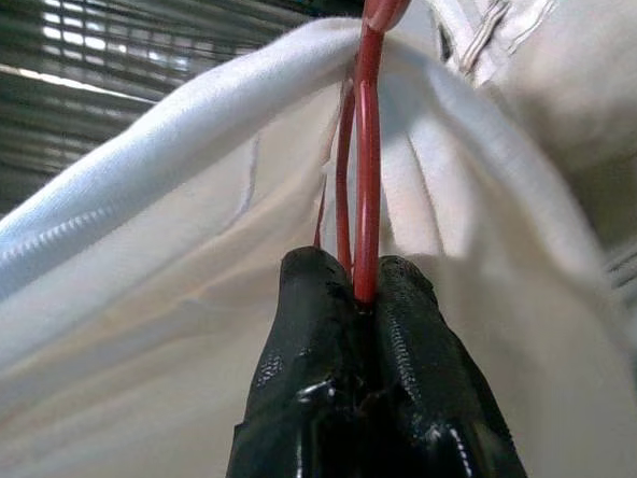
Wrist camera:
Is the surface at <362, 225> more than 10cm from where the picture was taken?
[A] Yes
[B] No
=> [B] No
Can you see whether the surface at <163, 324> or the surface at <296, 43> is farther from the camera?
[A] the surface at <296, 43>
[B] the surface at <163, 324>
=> [B] the surface at <163, 324>
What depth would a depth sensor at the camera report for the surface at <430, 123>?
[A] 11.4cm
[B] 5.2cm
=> [A] 11.4cm
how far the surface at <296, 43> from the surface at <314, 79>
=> 0.8cm
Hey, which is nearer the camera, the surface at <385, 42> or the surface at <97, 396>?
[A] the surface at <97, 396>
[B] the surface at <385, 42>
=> [B] the surface at <385, 42>
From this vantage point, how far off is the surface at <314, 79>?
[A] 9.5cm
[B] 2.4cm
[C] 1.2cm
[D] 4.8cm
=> [A] 9.5cm
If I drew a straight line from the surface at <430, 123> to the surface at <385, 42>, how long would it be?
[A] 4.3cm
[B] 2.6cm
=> [B] 2.6cm
